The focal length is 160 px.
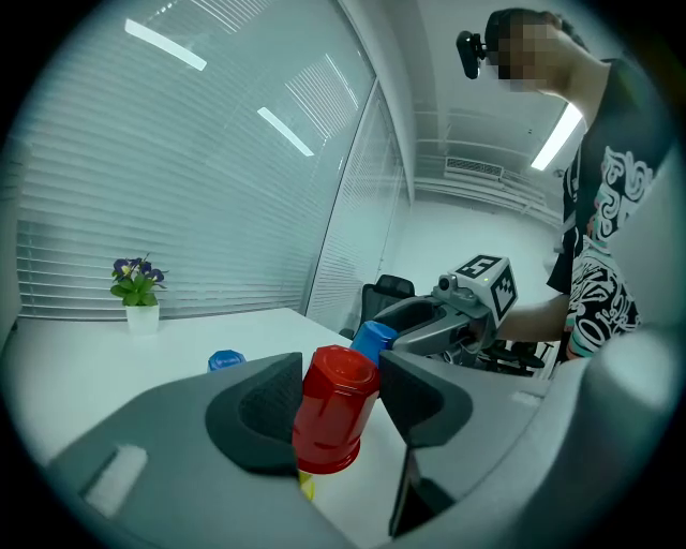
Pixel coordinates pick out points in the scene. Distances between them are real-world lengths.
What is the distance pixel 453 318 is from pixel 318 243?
2.188ft

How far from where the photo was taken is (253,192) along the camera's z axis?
415mm

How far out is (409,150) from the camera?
70.04 inches

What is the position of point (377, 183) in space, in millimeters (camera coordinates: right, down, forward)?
(268, -704, 1193)

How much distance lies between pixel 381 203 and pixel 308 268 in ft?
3.244

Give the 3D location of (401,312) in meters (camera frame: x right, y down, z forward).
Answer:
(0.082, 0.060, 0.223)

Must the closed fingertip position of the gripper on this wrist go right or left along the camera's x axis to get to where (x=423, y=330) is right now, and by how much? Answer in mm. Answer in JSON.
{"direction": "right", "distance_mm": 75}

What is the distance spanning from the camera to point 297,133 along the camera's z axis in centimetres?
46.1

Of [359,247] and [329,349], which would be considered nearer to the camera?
[329,349]

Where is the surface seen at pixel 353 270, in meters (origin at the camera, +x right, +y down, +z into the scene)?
(0.063, -0.004, 1.165)

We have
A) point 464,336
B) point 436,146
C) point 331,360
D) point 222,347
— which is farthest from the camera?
point 436,146

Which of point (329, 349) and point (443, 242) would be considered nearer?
point (329, 349)

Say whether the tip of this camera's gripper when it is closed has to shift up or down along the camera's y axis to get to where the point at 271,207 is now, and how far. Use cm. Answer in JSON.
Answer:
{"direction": "up", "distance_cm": 26.4}

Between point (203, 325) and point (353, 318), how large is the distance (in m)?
1.242

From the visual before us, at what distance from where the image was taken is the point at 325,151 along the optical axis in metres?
0.605

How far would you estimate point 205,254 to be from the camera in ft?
1.122

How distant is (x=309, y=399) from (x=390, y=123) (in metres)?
1.835

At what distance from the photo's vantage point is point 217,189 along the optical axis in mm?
322

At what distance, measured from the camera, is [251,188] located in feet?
1.324

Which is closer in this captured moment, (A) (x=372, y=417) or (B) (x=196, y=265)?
(A) (x=372, y=417)

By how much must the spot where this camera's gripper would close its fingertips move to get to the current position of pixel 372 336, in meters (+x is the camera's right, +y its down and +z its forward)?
(0.020, 0.013, 0.046)

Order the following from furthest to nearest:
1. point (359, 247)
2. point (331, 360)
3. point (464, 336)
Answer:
point (359, 247), point (464, 336), point (331, 360)

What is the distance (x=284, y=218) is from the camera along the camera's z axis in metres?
0.544

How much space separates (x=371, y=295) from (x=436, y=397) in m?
1.323

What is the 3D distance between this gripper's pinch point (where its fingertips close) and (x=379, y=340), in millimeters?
51

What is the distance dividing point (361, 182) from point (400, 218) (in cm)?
143.7

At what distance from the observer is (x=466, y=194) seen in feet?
7.209
